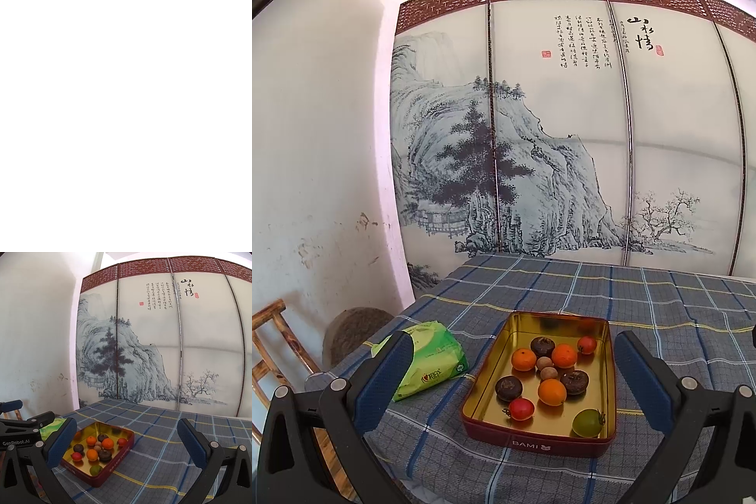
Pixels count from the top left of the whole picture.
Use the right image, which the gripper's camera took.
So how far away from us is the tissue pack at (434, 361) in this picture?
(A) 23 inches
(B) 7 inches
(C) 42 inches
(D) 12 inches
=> D
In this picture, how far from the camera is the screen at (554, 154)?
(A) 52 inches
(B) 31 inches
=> B
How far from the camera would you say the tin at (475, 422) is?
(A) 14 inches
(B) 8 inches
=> B
